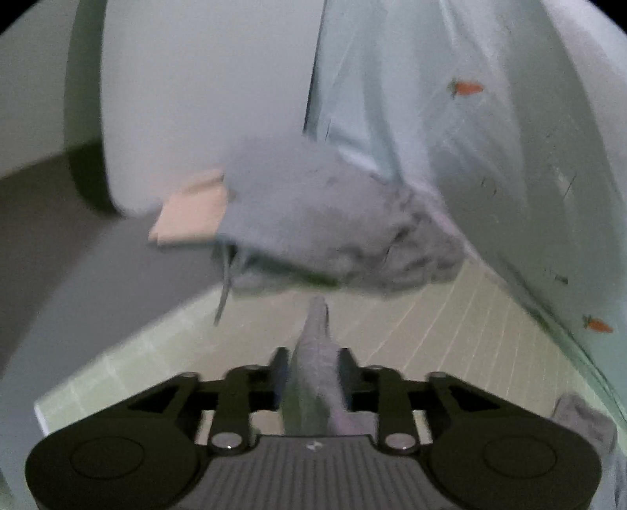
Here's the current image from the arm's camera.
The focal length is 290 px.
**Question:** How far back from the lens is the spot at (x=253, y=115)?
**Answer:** Maybe 17.3 inches.

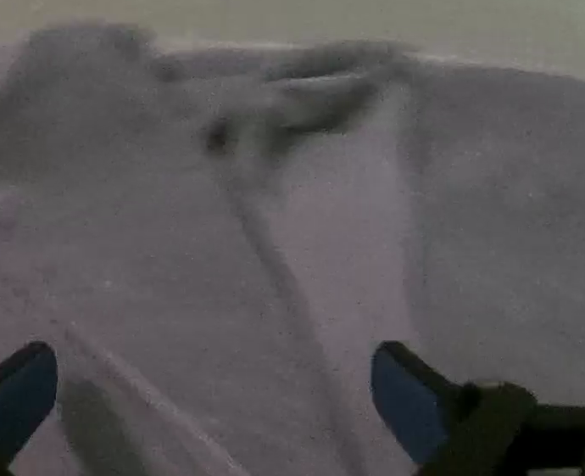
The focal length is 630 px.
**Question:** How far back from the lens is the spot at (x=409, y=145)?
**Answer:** Maybe 8.1 inches.

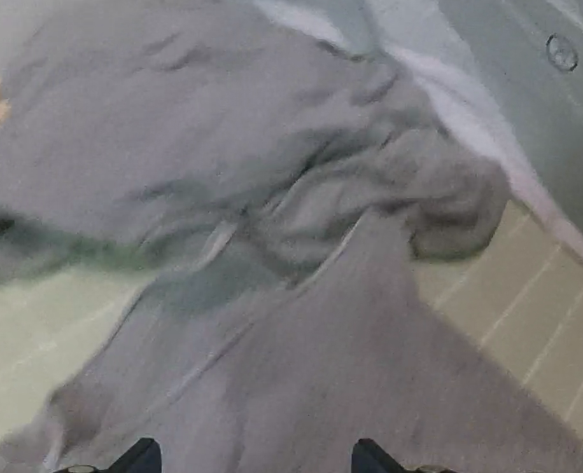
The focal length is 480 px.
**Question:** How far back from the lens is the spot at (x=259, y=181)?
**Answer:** Maybe 10.6 inches.

